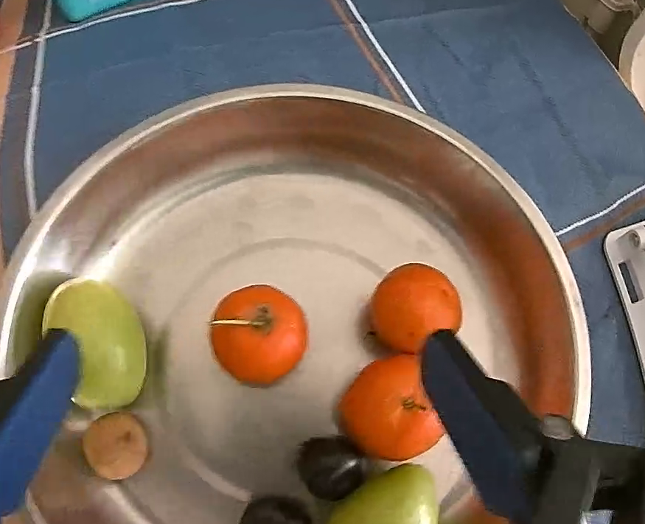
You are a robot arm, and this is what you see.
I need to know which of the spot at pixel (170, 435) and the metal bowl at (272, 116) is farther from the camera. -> The metal bowl at (272, 116), I'd say.
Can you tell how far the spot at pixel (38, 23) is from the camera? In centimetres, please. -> It's about 23.5 centimetres away.
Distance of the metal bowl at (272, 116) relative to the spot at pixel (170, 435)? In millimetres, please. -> I'd say 142 millimetres.
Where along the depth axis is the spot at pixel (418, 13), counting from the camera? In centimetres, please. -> About 25.9 centimetres from the camera.
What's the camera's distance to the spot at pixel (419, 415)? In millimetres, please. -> Somewhere near 145 millimetres.
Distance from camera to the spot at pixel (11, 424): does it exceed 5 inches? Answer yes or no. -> No
